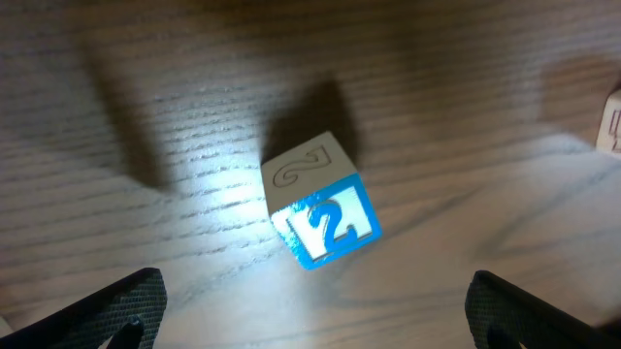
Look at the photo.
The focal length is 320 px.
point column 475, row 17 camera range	0.107 metres
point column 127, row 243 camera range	0.122 metres
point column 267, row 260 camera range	0.143 metres
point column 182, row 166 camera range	0.111 metres
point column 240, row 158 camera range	0.114 metres
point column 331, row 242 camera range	0.103 metres
